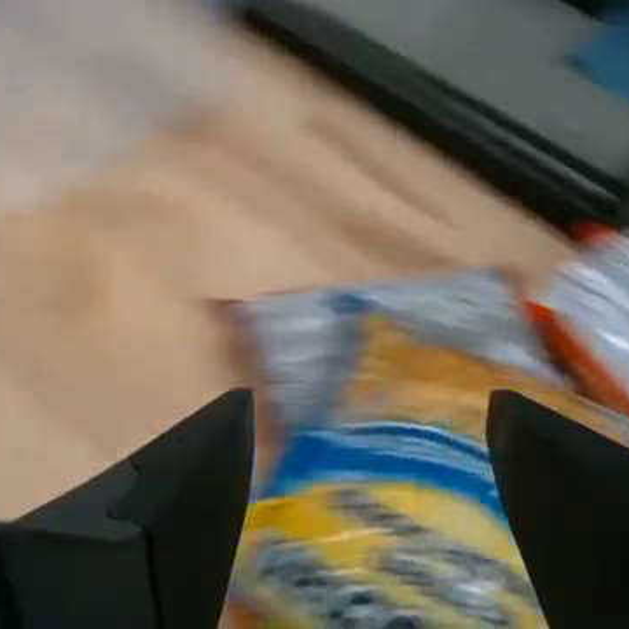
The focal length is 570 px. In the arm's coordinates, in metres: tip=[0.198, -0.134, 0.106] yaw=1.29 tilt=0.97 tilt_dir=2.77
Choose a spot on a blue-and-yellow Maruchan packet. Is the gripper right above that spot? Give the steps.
Blue-and-yellow Maruchan packet: pixel (353, 483)
Going straight down, the gripper lands at: (321, 523)
Gap right in the picture ≈ 0.010 m
Gap up in the picture ≈ 0.013 m
Picture right, in the arm's axes = (cos(yaw), sin(yaw)) = (cos(1.29), sin(1.29)) = (0.277, 0.961)
Picture up, in the arm's axes = (-sin(yaw), cos(yaw)) = (-0.961, 0.277)
Move = gap right · picture right + gap up · picture up = 0.010 · (0.277, 0.961) + 0.013 · (-0.961, 0.277) = (-0.010, 0.013) m
Goal = tip + move = (0.198, -0.134) + (-0.010, 0.013) = (0.188, -0.121) m
Length of the move = √((-0.010)² + 0.013²) = 0.016 m
Lined up (within 0.02 m)? 0.016 < 0.02, so yes
